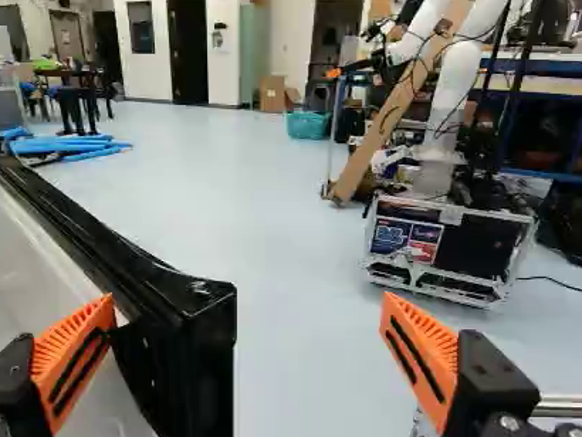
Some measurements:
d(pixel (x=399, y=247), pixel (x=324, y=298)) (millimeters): 381
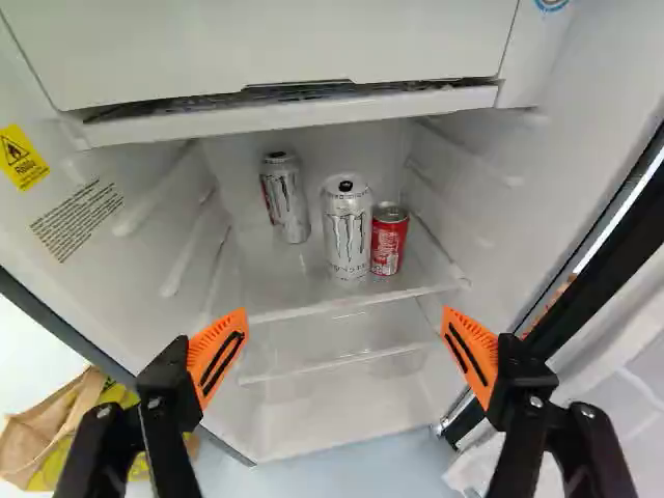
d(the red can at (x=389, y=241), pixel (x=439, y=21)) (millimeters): 226
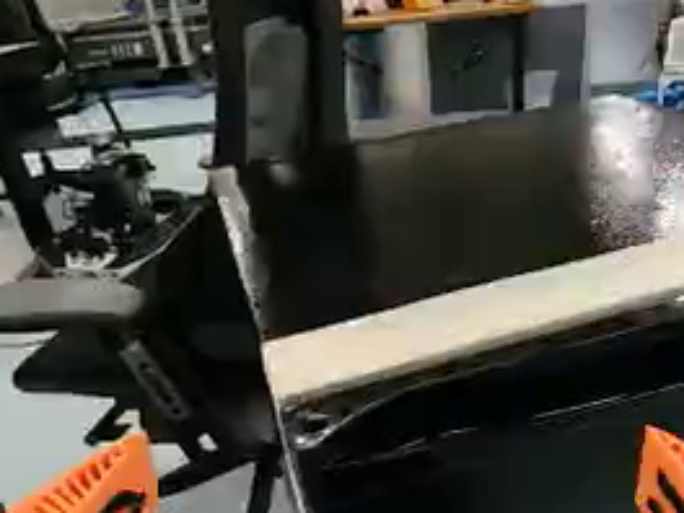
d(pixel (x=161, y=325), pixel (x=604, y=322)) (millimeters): 601
